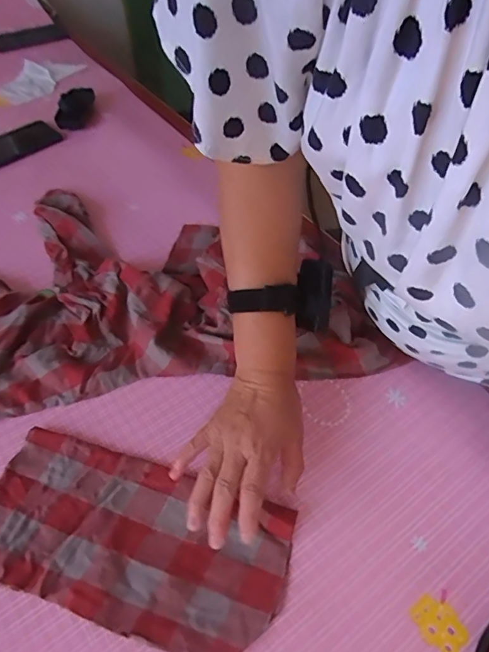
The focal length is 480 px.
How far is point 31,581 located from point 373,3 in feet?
1.564

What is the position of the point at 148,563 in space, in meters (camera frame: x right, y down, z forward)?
(-0.083, 0.206, 0.412)

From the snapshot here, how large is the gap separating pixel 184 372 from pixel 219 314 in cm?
7.9

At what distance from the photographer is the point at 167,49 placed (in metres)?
0.341

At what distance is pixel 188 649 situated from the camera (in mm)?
376

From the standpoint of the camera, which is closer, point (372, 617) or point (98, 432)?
point (372, 617)

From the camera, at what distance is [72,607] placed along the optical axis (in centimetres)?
39.5

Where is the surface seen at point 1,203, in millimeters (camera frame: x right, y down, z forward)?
(-400, -201, 808)

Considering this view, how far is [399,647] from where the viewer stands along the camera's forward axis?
37.6cm

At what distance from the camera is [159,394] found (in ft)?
1.746

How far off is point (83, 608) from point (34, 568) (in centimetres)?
5.9

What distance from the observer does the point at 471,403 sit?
0.508 metres

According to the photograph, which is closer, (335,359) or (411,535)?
(411,535)

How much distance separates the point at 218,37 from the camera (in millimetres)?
287

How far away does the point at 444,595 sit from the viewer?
39.8 centimetres

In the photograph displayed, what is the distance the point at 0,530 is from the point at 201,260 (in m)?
0.356

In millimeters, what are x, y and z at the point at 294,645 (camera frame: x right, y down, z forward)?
(41, 260, 380)

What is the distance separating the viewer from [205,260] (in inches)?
23.65

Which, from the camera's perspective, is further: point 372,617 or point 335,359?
point 335,359

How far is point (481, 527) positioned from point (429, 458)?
7.5 centimetres

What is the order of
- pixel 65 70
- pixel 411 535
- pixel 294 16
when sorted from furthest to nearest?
pixel 65 70 → pixel 411 535 → pixel 294 16

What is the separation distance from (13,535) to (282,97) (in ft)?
1.396

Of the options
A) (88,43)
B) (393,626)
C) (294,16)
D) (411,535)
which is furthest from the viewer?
(88,43)
